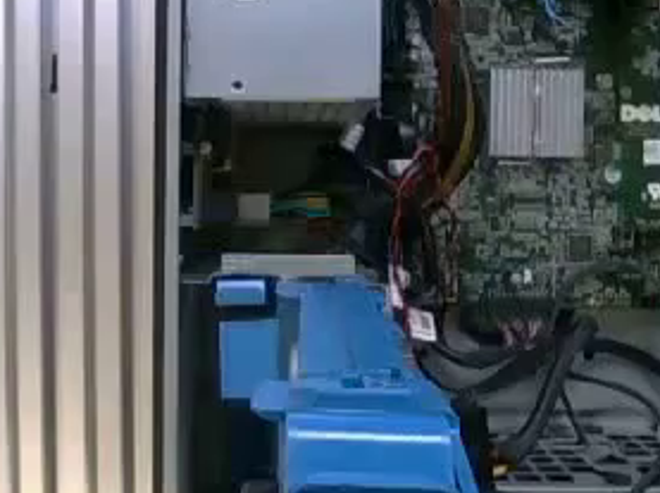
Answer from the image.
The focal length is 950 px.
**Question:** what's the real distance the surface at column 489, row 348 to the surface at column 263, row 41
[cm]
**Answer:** The distance is about 21.5 cm.

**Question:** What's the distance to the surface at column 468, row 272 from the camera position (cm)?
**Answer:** Roughly 45.4 cm.

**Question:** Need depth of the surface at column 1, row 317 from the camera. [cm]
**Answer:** It's 45.2 cm away.

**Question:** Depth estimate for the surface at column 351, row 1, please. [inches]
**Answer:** It's about 11.8 in away.

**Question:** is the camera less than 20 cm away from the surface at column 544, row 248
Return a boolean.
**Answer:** False

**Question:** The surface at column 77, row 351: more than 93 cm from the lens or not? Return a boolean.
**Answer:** False

